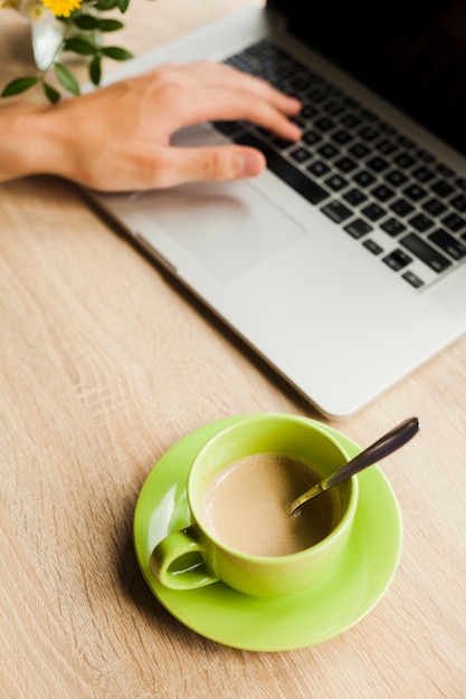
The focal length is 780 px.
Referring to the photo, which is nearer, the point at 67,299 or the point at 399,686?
the point at 399,686

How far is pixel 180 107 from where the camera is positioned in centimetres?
90

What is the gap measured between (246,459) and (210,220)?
342mm

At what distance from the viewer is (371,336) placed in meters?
0.76

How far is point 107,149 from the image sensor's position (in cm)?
86

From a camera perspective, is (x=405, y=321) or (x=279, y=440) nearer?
(x=279, y=440)

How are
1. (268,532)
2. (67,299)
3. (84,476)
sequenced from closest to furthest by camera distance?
(268,532)
(84,476)
(67,299)

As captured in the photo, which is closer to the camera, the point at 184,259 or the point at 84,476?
the point at 84,476

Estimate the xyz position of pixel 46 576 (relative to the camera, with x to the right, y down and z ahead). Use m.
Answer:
(-0.15, 0.18, 0.63)

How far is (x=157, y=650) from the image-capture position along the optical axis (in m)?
0.59

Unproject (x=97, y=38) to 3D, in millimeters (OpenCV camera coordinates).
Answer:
(-174, -399, 1004)

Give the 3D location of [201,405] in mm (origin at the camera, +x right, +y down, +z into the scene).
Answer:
(-29, 53, 737)

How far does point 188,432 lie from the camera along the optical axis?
72cm

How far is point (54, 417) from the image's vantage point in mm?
730

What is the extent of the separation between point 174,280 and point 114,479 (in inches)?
9.6

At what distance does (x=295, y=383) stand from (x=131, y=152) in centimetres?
33

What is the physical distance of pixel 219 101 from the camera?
92cm

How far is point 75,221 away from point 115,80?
0.80ft

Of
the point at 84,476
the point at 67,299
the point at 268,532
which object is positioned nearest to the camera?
the point at 268,532

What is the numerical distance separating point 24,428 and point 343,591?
0.33 metres

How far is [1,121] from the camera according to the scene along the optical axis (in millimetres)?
888

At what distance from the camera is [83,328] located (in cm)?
80

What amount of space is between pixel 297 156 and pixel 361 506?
466 millimetres
